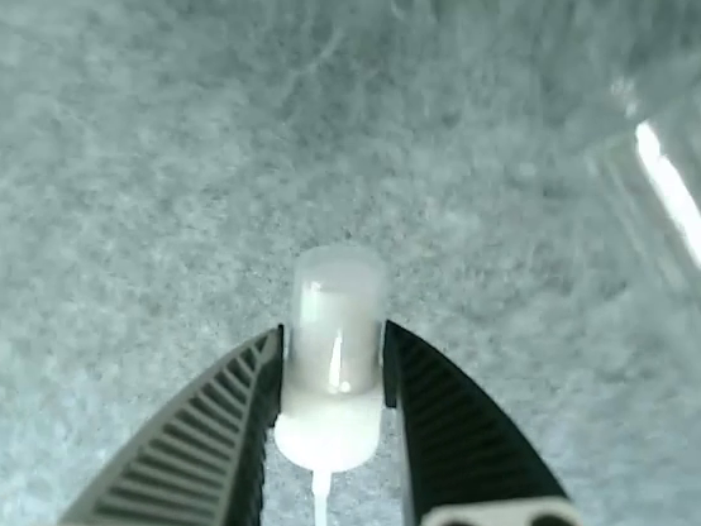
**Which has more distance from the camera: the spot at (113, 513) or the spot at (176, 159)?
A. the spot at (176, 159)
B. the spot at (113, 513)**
A

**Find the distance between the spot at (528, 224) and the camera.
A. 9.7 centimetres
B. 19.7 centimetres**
B

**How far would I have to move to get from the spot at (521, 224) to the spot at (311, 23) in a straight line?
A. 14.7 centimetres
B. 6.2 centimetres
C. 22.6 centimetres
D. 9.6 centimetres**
D

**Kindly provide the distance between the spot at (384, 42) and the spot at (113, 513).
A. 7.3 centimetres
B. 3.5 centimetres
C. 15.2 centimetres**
C

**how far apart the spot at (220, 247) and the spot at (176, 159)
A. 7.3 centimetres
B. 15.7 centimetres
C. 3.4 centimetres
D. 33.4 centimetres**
C

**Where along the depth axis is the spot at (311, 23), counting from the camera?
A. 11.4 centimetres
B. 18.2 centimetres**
B

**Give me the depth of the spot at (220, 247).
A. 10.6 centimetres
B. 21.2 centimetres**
B

